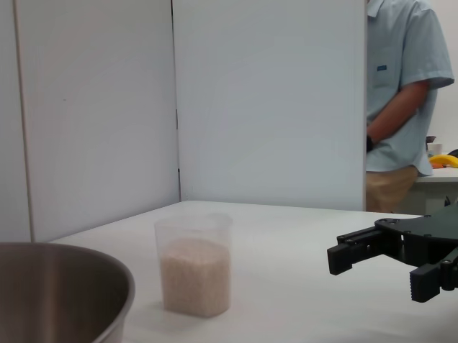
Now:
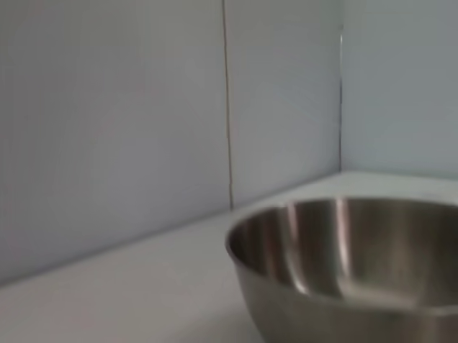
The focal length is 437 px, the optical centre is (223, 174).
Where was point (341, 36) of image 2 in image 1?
[174, 51]
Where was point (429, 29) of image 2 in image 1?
[253, 47]
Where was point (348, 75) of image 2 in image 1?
[183, 92]
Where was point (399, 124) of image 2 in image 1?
[231, 141]
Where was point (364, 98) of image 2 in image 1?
[199, 114]
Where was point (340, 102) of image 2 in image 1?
[176, 119]
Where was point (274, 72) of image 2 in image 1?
[88, 78]
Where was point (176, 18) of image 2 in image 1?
out of view
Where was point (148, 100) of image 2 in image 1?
out of view
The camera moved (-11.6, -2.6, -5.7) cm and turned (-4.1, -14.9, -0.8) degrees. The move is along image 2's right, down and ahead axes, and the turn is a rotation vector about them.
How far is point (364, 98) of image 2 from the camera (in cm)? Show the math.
Match in image 1: (199, 114)
Lens distortion: small
With the camera's turn undone = (199, 114) rotated by (4.1, 14.9, 0.8) degrees = (316, 81)
Disparity in x = 316 − 364 = -48 px
Pixels from centre = 316 − 223 = 93 px
Depth = (focal length × move right − pixels from centre × move ahead) / disparity = (437 × (-11.6) − 93 × (-5.7)) / (-48) = (-5069.2 − (-530.1)) / (-48) = -4539.1 / (-48) = 94.6 cm
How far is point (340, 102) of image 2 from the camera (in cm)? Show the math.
Match in image 1: (176, 119)
Lens distortion: small
With the camera's turn undone = (176, 119) rotated by (4.1, 14.9, 0.8) degrees = (292, 86)
Disparity in x = 292 − 340 = -48 px
Pixels from centre = 292 − 223 = 69 px
Depth = (focal length × move right − pixels from centre × move ahead) / disparity = (437 × (-11.6) − 69 × (-5.7)) / (-48) = (-5069.2 − (-393.3)) / (-48) = -4675.9 / (-48) = 97.4 cm
